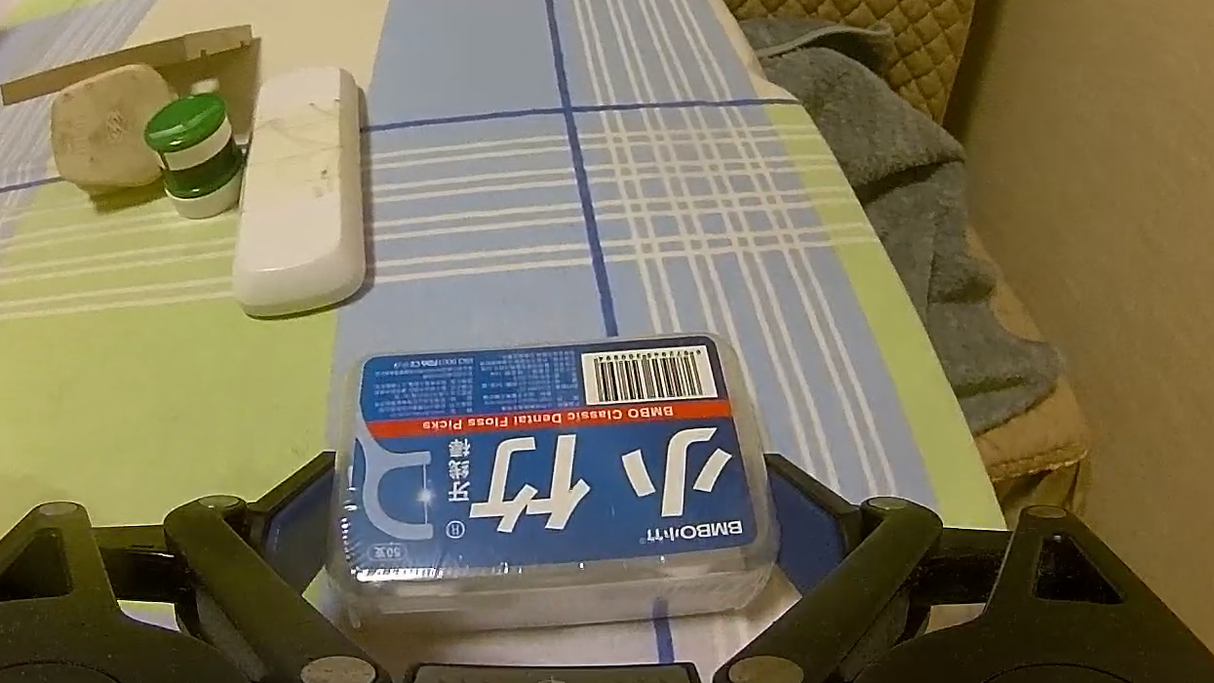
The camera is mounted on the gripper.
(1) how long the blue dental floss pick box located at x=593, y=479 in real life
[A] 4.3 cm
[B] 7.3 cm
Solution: B
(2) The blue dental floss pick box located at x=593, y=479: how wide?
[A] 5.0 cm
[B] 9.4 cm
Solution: A
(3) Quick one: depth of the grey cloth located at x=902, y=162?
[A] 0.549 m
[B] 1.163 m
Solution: A
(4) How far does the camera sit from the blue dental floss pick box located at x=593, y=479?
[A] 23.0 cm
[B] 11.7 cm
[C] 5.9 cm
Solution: B
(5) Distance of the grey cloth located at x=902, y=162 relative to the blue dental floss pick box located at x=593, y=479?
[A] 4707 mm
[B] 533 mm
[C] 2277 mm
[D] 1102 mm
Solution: B
